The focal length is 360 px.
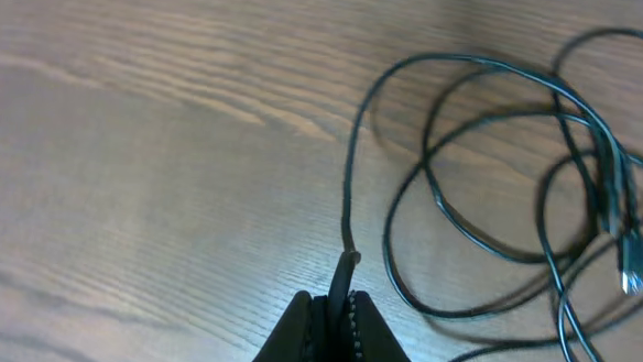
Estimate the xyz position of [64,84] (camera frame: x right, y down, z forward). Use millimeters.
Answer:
(-239, -90, 338)

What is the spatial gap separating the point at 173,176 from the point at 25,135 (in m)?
0.16

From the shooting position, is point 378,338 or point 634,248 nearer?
point 378,338

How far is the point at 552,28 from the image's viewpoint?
0.27 meters

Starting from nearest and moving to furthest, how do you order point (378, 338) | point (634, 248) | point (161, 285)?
point (378, 338) < point (634, 248) < point (161, 285)

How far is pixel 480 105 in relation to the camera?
0.27 metres

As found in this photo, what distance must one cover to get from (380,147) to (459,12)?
0.12m

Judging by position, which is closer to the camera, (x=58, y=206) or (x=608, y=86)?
(x=608, y=86)

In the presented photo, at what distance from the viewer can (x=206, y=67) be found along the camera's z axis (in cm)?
31.4

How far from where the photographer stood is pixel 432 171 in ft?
0.89

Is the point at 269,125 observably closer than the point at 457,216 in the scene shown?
No

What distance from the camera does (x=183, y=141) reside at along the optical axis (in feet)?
1.02

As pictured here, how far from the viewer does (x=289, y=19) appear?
1.000 ft

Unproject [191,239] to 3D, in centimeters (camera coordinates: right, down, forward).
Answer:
(-10.9, 4.9, 30.2)

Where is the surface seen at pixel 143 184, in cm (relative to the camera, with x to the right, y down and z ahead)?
(-15.4, 0.3, 31.4)

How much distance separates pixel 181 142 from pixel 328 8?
16.9 centimetres

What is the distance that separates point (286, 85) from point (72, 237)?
234 mm

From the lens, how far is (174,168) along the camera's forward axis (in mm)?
311

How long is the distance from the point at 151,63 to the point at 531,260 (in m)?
0.35

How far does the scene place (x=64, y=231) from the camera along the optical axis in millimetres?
324

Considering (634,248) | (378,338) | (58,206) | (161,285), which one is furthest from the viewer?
(58,206)

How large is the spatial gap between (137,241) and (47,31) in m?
0.22

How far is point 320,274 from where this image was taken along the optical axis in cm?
28.0
